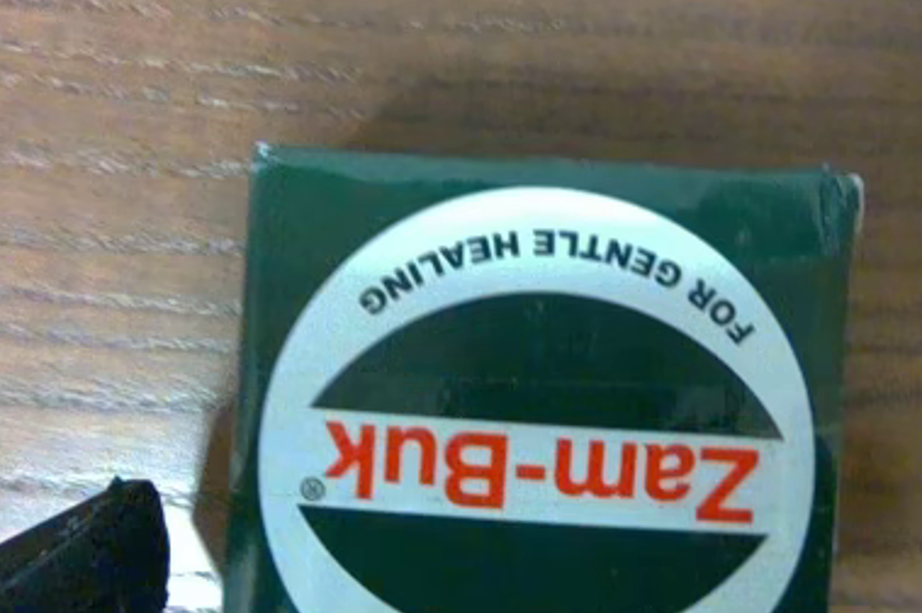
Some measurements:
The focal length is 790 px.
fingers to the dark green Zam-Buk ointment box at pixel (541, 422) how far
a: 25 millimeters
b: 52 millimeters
a

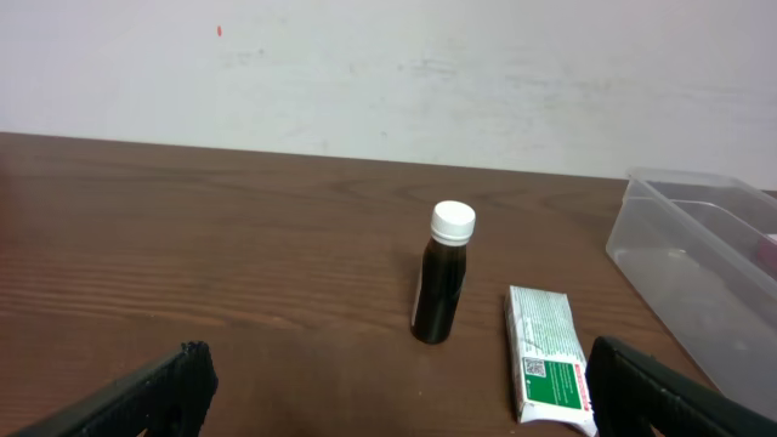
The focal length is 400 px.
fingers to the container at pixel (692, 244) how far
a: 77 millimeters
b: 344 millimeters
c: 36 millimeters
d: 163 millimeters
b

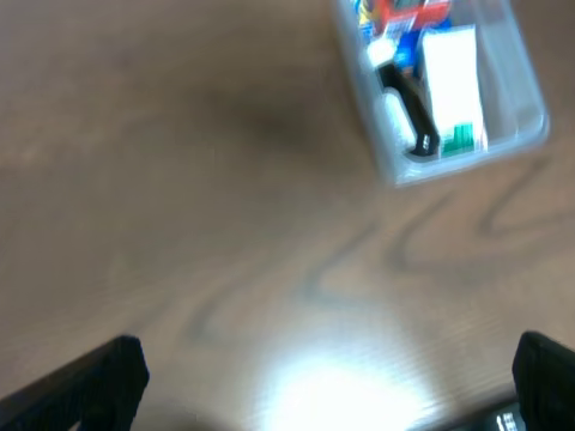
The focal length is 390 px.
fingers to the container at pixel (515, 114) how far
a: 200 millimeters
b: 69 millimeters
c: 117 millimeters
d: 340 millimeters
d

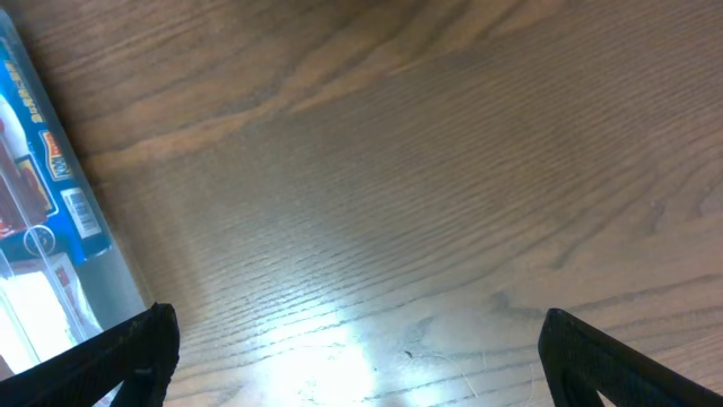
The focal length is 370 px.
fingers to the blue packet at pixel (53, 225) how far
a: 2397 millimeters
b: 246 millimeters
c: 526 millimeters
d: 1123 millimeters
b

